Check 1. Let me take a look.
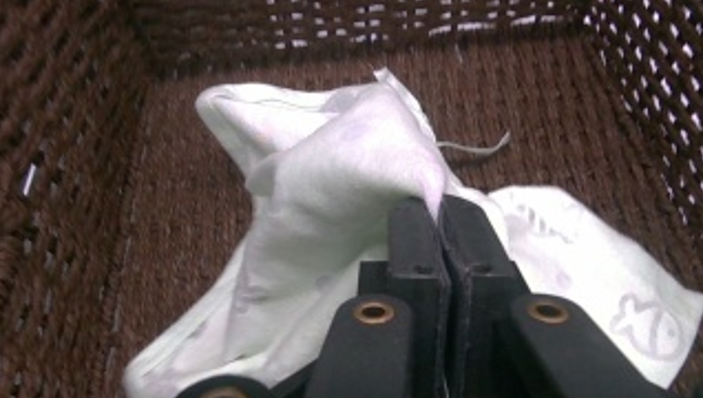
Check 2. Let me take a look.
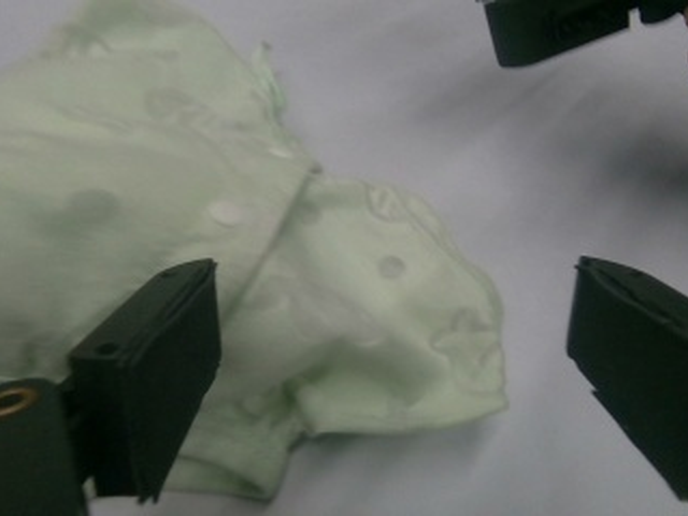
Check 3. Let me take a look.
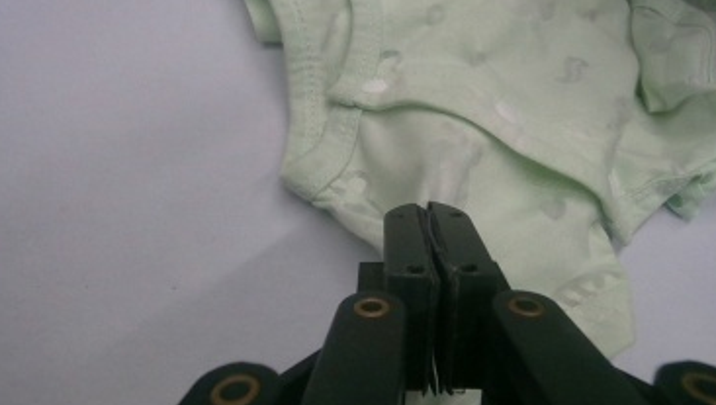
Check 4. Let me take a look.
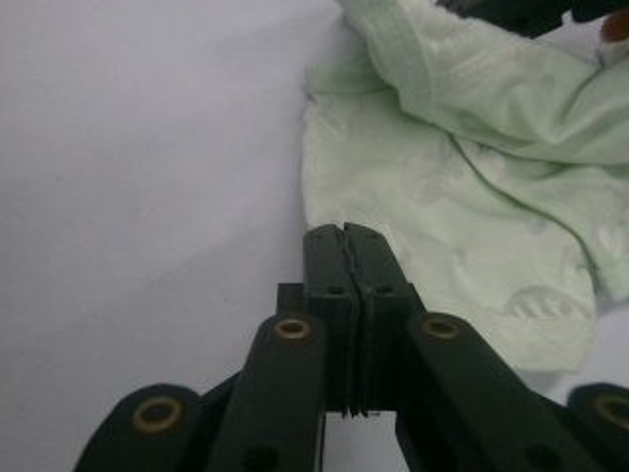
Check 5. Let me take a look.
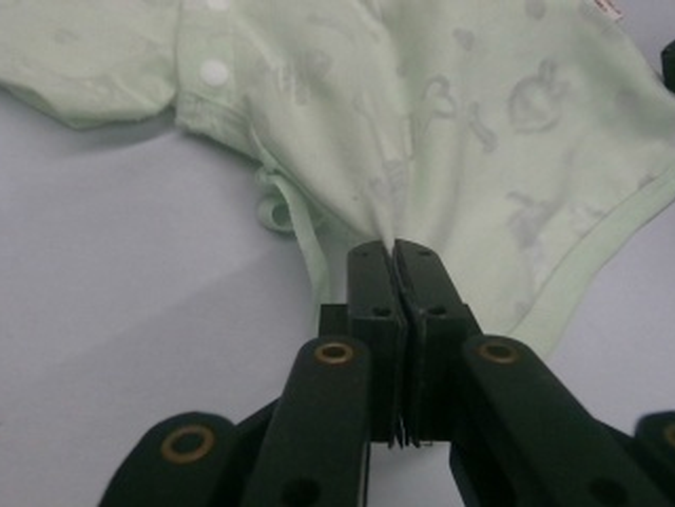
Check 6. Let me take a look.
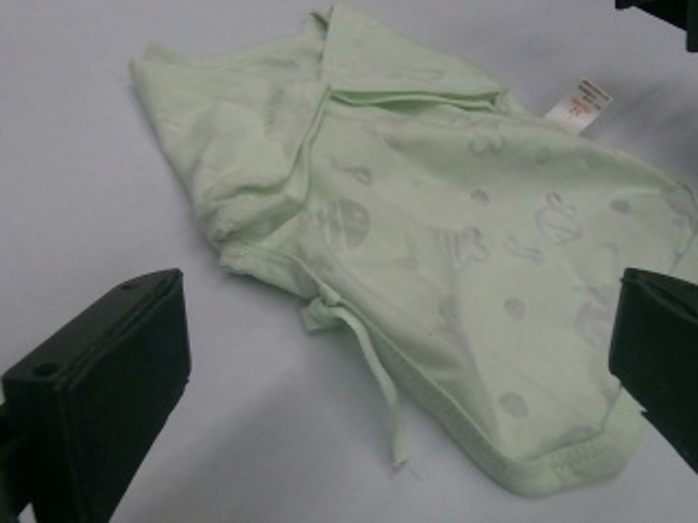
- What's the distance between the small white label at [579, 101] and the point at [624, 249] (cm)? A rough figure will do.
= 10
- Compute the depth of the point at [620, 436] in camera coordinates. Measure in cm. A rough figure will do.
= 15
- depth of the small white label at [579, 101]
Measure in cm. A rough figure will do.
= 27
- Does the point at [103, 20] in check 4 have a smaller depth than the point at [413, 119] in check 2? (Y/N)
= Y
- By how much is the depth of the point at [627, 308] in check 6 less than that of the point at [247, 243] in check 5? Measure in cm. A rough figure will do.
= 5
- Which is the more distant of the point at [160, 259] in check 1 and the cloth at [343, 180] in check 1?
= point at [160, 259] in check 1
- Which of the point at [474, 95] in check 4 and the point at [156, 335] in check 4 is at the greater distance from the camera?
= point at [474, 95] in check 4
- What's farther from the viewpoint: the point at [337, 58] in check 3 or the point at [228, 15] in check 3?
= point at [228, 15] in check 3
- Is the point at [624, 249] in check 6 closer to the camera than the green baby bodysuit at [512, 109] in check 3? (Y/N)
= N
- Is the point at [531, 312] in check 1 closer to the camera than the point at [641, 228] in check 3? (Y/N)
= Y
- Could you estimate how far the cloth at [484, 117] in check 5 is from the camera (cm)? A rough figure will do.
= 17
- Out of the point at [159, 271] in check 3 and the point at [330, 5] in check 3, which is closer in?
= point at [159, 271] in check 3
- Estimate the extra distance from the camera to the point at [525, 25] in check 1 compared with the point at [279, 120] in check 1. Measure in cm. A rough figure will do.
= 11
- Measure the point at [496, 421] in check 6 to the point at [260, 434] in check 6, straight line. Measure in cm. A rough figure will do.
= 7
